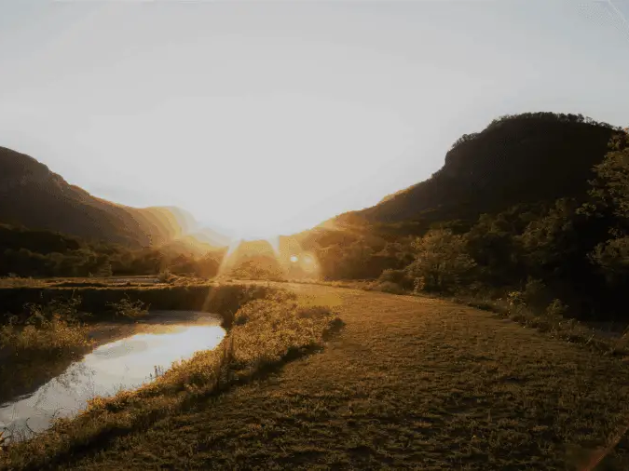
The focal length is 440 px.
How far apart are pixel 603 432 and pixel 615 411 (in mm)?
1220

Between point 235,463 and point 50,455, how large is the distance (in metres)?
3.56

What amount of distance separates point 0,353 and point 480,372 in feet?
76.0

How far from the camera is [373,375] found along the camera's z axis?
11545 millimetres

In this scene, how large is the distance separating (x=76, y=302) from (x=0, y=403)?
2213 centimetres

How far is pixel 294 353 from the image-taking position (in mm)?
14428

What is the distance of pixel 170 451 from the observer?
7543 millimetres

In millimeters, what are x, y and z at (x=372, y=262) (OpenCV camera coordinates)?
(9723, 4767, 77552)

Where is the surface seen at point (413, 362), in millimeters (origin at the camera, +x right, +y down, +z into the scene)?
(2717, 3555, 12689)

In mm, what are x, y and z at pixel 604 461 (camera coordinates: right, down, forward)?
(4269, 3358, 7016)

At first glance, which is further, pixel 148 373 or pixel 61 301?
pixel 61 301

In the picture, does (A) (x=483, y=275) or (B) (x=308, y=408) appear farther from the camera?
(A) (x=483, y=275)

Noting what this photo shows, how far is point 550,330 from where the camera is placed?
16.8 m

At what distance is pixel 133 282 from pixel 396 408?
144 feet

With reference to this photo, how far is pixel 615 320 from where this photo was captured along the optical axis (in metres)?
39.4

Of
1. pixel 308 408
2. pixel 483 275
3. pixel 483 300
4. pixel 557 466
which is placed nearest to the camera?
pixel 557 466

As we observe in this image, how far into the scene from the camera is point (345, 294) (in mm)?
33758

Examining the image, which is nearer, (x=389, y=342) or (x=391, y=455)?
(x=391, y=455)

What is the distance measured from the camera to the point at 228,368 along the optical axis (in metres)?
12.8

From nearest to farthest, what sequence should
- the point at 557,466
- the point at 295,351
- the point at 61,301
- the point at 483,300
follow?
the point at 557,466 → the point at 295,351 → the point at 483,300 → the point at 61,301

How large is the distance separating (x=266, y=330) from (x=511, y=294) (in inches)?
781

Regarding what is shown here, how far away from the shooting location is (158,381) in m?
13.7

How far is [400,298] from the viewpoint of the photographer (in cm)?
2985
